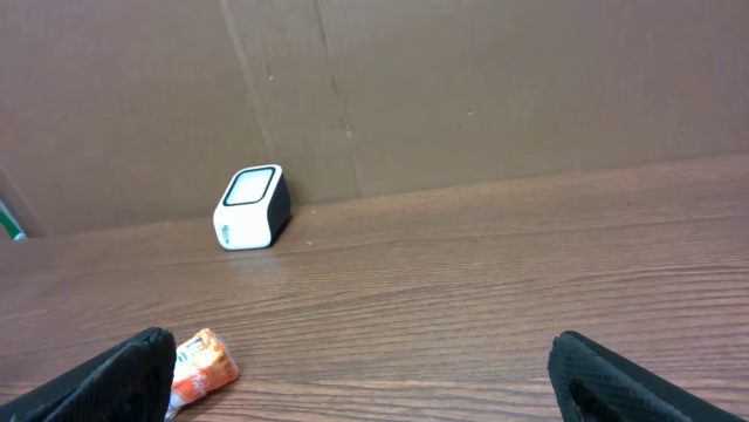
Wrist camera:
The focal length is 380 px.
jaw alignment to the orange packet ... left: 13.8 centimetres, down: 18.0 centimetres
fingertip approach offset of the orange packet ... 15.7 centimetres
